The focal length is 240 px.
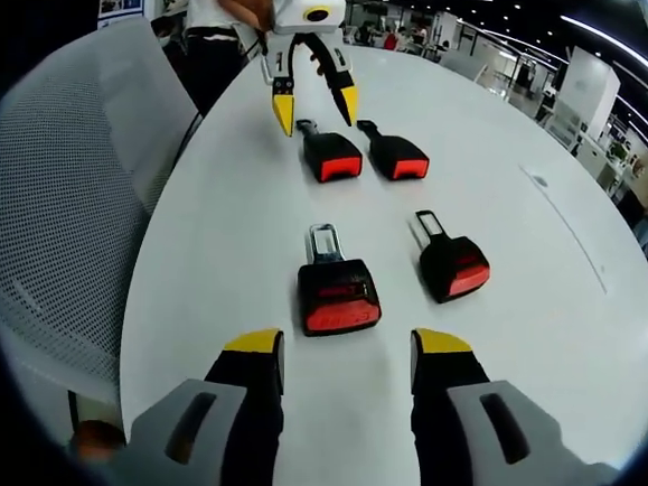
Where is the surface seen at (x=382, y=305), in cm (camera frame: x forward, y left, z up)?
(17.5, -4.4, -4.8)

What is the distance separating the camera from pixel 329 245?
0.666 ft

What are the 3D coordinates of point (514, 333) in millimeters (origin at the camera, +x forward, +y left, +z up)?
(155, -172, -86)

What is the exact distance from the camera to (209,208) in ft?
0.747

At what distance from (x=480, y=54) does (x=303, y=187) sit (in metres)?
6.300

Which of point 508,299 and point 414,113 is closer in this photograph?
point 508,299

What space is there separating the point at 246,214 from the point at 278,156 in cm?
11.1

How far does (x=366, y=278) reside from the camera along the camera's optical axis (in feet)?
0.509

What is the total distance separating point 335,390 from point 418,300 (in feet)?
0.314

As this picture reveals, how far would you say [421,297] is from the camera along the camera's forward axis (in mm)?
180

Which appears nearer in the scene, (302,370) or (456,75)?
(302,370)

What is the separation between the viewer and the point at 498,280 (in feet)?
0.630

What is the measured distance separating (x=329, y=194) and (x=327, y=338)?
152mm

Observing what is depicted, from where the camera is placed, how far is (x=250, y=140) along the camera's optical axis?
320 mm

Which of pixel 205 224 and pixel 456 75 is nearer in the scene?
pixel 205 224

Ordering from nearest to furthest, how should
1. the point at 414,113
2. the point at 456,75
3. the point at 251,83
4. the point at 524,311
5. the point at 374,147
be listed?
1. the point at 524,311
2. the point at 374,147
3. the point at 414,113
4. the point at 251,83
5. the point at 456,75

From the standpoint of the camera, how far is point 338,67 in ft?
0.721

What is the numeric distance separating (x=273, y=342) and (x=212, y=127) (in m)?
0.399

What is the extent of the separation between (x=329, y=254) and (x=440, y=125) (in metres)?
0.397

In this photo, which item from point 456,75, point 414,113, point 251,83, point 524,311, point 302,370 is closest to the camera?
point 302,370

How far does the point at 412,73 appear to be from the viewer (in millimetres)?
713

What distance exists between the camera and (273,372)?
77mm

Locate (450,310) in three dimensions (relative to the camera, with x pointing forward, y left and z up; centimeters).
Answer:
(17.3, -10.4, -5.8)
